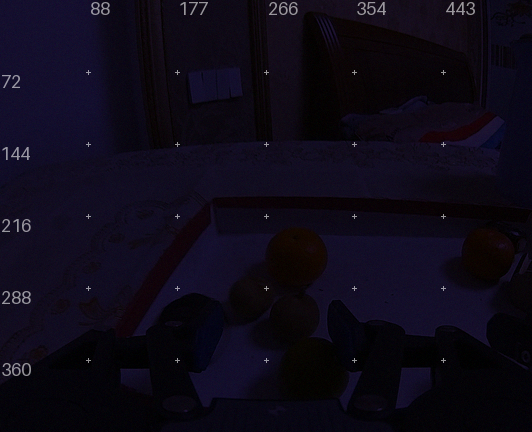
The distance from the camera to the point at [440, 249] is 0.25 meters.
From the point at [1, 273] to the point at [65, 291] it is 0.11 meters.
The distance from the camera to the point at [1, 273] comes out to 0.25 meters.
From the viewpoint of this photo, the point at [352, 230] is 0.28 meters away.
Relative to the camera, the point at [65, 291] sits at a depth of 0.23 meters.
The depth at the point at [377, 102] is 1.25 meters.
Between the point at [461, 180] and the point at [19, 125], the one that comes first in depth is the point at [461, 180].
